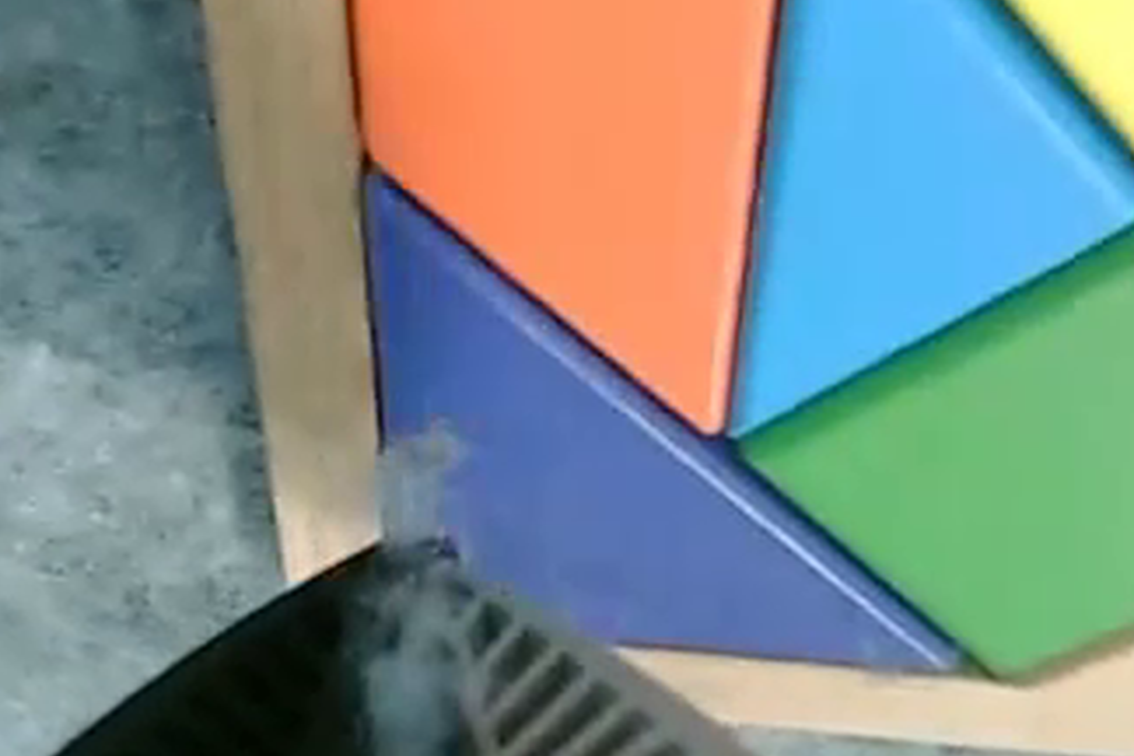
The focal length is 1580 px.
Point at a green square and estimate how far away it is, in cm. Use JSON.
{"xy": [1114, 446], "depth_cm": 11.5}
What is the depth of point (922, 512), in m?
0.122
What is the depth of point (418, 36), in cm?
10.1
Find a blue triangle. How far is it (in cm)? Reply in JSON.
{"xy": [936, 166], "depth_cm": 10.1}
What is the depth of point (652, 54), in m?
0.099
